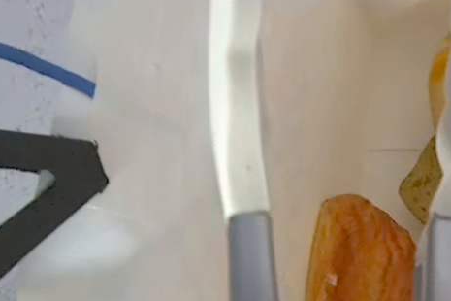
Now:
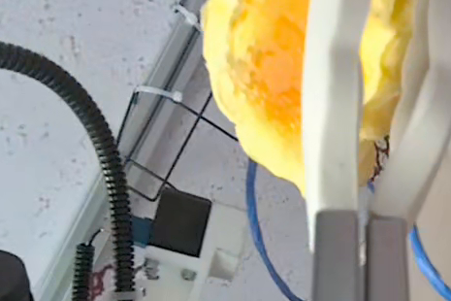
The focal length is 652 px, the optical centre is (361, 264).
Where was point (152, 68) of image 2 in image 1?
out of view
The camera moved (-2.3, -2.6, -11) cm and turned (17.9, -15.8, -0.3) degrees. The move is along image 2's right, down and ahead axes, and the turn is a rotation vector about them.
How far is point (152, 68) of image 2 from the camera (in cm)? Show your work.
Same point in image 1: out of view, so can't triangulate
Depth by eye ≈ 61.9 cm
